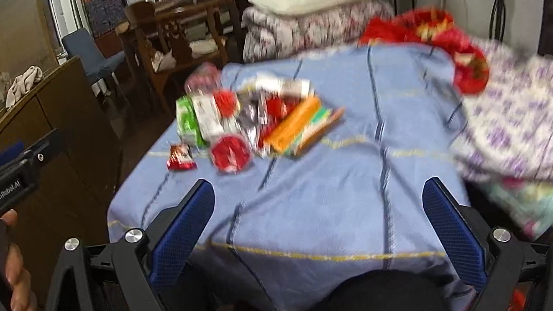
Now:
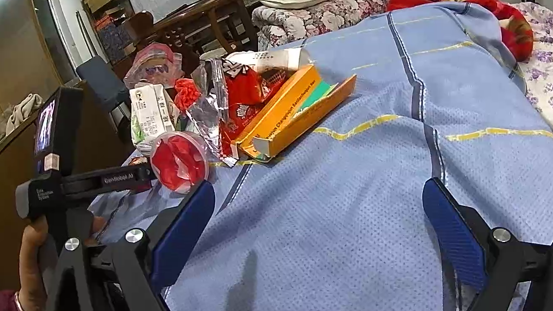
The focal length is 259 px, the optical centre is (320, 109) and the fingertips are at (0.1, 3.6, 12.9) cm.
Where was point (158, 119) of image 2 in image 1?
[212, 120]
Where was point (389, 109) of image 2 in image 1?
[363, 133]
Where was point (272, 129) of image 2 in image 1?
[291, 136]
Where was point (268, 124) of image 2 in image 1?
[290, 133]
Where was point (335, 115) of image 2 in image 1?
[332, 133]
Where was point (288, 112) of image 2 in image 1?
[302, 126]
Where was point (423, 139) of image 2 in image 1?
[379, 152]
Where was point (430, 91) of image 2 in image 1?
[387, 125]
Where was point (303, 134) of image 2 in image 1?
[314, 142]
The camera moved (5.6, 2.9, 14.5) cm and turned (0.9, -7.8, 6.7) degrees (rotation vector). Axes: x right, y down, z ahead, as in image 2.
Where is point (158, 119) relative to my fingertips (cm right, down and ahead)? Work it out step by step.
In image 1: (212, 120)
Lens distortion: too large to triangulate
Depth by eye: about 21.0 cm
Right of the camera: about -15.3 cm
Down from the camera: about 0.9 cm
Offset = (right, down, depth) - fingertips = (-15.3, 0.9, 21.0) - (0.1, 3.6, 12.9) = (-15.4, -2.7, 8.1) cm
Would closing now pinch that exact spot? no
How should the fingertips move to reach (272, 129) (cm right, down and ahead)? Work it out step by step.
In image 1: (291, 136)
Lens distortion: small
Corrected for the turn = (291, 136) rotated by (-0.9, 7.8, -6.7) degrees = (330, 141)
Disparity in x = 330 - 272 = 58 px
Pixels from centre = 330 - 320 = 10 px
Depth = (focal length * move right - pixels from centre * move ahead) / disparity = (259 * 5.6 - 10 * 14.5) / 58 = (1450.4 - 145) / 58 = 1305.4 / 58 = 22.5 cm
Right of the camera: about -4.3 cm
Down from the camera: about 1.7 cm
Offset = (right, down, depth) - fingertips = (-4.3, 1.7, 22.5) - (0.1, 3.6, 12.9) = (-4.4, -1.9, 9.6) cm
Would closing now pinch that exact spot? no
